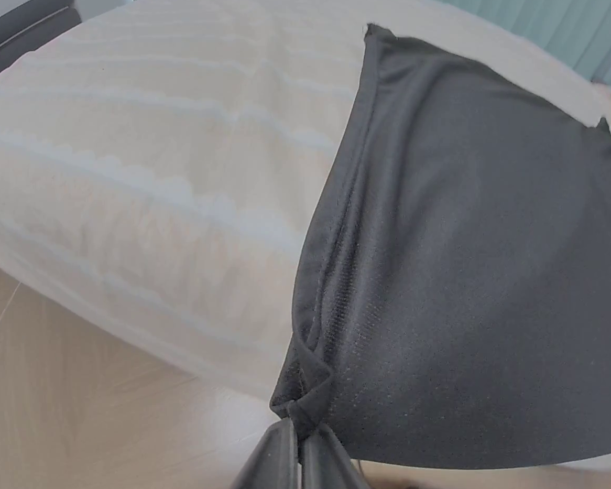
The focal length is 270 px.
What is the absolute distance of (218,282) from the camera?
13.2 cm

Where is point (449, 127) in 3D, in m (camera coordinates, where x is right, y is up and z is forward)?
(0.116, 0.097, 0.202)

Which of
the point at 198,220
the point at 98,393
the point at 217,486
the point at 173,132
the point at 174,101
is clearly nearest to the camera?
the point at 198,220

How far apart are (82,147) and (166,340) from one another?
0.530 feet

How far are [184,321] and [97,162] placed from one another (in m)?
0.12

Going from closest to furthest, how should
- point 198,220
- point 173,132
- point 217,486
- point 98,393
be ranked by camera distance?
point 198,220 < point 173,132 < point 217,486 < point 98,393

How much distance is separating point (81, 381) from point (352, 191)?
0.64 m

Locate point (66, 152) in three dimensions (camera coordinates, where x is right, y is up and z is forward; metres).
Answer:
(-0.172, 0.074, 0.157)

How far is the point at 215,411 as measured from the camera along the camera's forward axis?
0.42 metres

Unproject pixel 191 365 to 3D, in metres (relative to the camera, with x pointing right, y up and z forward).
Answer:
(-0.107, -0.110, 0.224)

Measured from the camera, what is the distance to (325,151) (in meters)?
0.17

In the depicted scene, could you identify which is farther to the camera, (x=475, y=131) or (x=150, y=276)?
(x=475, y=131)

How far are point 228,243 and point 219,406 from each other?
0.44 meters

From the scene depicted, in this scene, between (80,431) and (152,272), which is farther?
(80,431)

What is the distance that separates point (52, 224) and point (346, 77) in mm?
268

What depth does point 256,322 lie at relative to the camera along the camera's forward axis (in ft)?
0.45

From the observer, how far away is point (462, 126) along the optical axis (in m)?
0.21

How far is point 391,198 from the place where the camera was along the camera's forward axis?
0.498 feet

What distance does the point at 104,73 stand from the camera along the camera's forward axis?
227 mm

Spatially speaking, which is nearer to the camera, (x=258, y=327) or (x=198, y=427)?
(x=258, y=327)

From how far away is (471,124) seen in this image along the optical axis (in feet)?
0.69

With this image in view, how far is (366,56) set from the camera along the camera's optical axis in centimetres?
26.0

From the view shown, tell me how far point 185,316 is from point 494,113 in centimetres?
32.8
